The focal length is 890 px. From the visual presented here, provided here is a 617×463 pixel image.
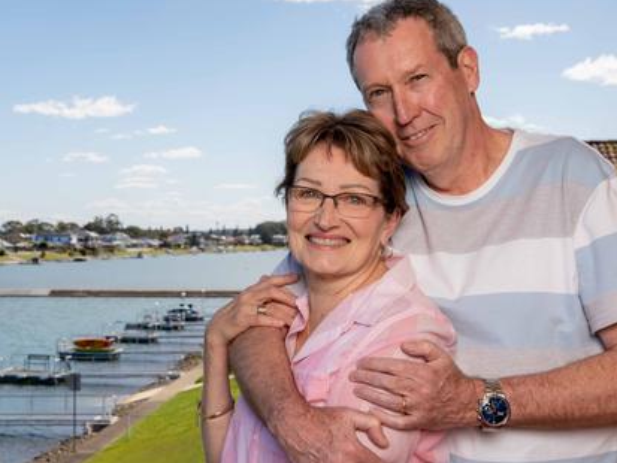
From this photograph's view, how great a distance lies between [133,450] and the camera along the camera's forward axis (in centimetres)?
1705

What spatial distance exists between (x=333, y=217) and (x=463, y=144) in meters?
0.31

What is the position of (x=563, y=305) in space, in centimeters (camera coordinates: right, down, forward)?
(46, 13, 166)

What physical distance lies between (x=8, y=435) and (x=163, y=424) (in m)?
9.86

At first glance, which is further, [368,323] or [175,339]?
[175,339]

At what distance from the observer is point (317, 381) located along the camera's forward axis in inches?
64.9

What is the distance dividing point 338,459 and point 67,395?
111ft

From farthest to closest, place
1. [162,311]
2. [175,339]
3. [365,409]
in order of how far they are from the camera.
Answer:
[162,311]
[175,339]
[365,409]

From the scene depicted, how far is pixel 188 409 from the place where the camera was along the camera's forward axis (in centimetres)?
2037

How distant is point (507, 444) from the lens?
168cm

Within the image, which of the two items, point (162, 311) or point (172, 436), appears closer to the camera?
point (172, 436)

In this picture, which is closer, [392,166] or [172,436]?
[392,166]

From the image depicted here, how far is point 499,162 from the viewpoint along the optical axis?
1807 millimetres

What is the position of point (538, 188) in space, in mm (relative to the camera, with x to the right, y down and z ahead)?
(429, -80, 1702)

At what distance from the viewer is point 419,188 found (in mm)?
1841

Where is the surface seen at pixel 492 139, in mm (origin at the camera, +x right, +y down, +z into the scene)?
(371, -186, 1834)

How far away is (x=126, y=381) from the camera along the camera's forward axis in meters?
37.0

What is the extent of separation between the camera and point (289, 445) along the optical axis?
158 cm

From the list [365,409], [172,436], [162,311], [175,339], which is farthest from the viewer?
[162,311]

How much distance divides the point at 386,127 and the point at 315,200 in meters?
0.20

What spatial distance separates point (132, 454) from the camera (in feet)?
54.1

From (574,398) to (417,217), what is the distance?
48cm

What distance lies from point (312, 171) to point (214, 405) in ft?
1.87
